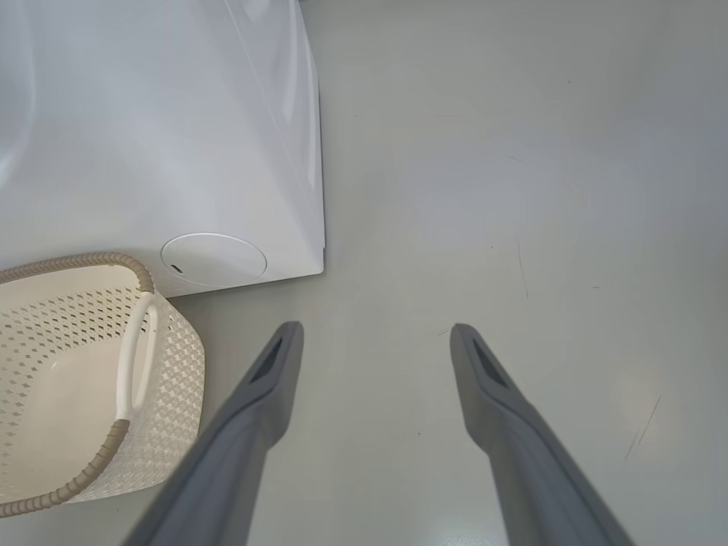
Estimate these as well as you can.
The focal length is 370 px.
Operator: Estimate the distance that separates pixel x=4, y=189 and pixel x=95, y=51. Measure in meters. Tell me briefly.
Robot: They're about 0.165 m apart.
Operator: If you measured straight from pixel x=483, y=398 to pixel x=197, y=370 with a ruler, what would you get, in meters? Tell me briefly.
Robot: Roughly 0.383 m in a straight line.
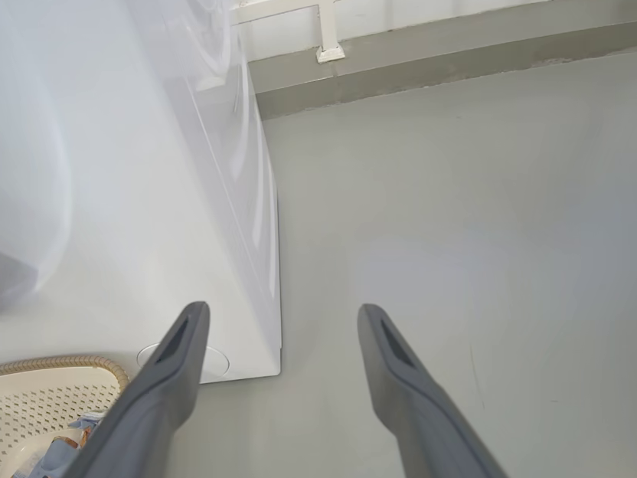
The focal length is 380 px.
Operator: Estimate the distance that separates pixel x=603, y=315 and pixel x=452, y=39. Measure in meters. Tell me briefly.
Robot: They're about 0.782 m apart.
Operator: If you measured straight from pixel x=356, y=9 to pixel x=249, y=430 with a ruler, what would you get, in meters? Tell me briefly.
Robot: Roughly 1.063 m in a straight line.
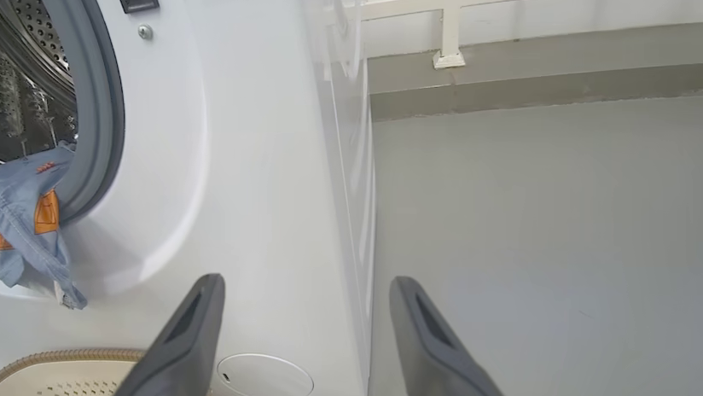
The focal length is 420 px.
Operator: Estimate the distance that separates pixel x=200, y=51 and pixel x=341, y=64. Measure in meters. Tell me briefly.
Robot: They're about 0.125 m apart.
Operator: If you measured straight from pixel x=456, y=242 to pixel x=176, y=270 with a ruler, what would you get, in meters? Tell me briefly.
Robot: Roughly 0.458 m in a straight line.
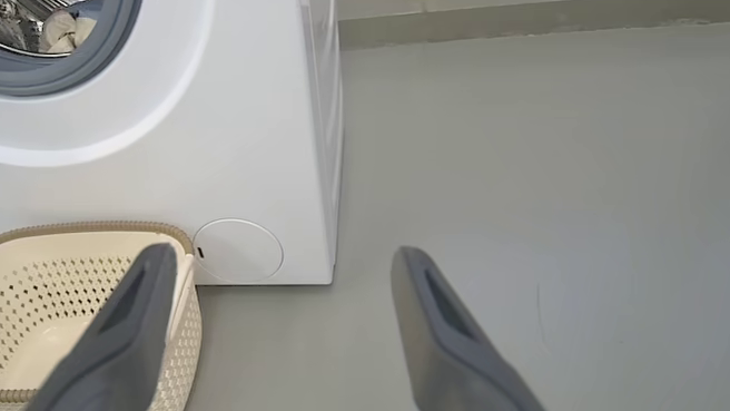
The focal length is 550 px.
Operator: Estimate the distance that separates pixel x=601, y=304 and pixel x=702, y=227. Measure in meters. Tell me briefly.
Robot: They're about 0.190 m apart.
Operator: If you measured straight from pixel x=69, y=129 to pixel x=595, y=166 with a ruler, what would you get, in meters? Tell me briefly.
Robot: Roughly 0.699 m in a straight line.
